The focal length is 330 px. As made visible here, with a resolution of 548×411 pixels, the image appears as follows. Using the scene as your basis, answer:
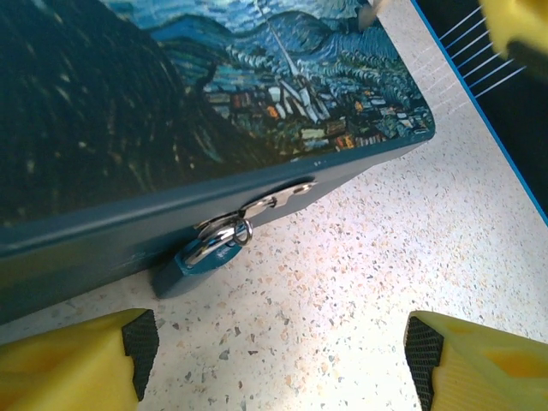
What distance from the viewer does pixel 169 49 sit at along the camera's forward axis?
64mm

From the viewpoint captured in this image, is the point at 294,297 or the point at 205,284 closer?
the point at 205,284

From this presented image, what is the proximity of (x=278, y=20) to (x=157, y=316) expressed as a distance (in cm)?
9.8

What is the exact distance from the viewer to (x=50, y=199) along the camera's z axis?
0.04m

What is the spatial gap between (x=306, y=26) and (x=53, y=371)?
10.1cm

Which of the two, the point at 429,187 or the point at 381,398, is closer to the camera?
the point at 381,398

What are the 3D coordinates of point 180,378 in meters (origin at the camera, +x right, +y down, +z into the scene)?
(-0.031, 0.057, 0.108)

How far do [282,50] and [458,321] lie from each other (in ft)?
0.26

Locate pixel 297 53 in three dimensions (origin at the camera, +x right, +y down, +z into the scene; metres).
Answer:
(0.006, -0.040, 0.087)

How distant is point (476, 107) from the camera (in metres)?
0.49

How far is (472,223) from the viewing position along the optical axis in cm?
29.5

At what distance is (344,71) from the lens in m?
0.10

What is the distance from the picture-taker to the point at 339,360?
149mm

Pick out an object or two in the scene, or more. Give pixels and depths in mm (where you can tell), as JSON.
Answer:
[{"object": "glinting padlock", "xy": [199, 259], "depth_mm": 93}, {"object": "box lid", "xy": [214, 86]}]

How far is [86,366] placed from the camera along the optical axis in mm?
63

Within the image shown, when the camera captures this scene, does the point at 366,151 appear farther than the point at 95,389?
Yes

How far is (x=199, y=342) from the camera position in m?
0.12
